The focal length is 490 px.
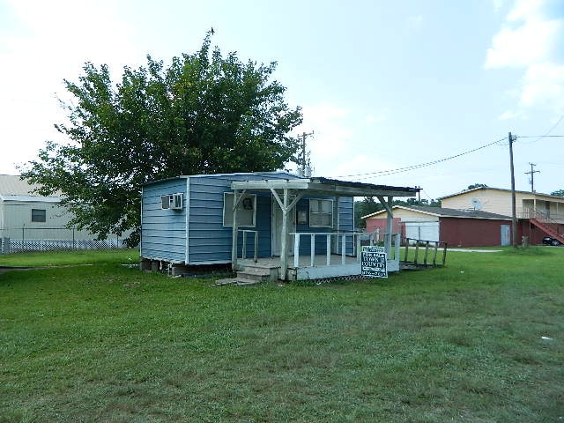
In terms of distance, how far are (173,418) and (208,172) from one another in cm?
1460

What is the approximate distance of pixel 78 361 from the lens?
4934mm

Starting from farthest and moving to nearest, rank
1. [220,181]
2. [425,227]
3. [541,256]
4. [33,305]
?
1. [425,227]
2. [541,256]
3. [220,181]
4. [33,305]

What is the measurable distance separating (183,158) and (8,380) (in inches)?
505

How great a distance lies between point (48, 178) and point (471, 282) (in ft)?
43.2

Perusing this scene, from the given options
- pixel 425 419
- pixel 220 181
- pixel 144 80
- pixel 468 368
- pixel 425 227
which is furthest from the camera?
pixel 425 227

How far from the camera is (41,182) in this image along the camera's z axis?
16.0 metres

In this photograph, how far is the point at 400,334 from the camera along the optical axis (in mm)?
6191

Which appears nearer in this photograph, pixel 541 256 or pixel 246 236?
pixel 246 236

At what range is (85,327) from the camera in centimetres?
655

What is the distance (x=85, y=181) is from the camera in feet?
52.9

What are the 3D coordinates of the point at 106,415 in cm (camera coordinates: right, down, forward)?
(-130, 151, 361)

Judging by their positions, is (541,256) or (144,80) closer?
(144,80)

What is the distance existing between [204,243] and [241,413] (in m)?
9.24

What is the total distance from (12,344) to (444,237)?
31.0 m

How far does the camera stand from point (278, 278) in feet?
37.7

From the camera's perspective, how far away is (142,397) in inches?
157

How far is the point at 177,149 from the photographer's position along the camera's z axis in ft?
53.6

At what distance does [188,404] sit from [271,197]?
33.8 ft

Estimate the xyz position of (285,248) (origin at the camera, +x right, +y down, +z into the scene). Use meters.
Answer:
(0.07, 0.87, 11.36)

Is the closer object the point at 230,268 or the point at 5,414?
the point at 5,414

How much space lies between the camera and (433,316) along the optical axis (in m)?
7.39

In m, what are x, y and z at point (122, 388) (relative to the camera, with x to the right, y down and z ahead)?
(-1.35, 1.50, 4.14)
